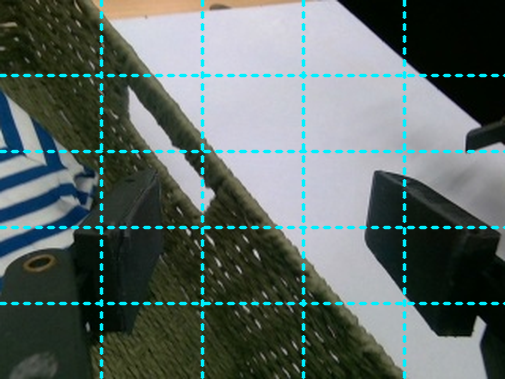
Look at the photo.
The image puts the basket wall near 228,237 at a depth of 16.8 cm.
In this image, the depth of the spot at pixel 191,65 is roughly 37.4 cm.
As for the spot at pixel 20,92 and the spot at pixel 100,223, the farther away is the spot at pixel 20,92.
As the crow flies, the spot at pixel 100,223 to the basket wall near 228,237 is 10.1 cm.
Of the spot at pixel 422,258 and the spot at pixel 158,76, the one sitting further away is the spot at pixel 158,76.
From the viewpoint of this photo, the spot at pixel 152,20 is 39.3 cm away.
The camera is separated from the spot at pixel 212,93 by 35.9 cm.
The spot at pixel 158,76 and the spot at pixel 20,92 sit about 12.8 cm from each other.
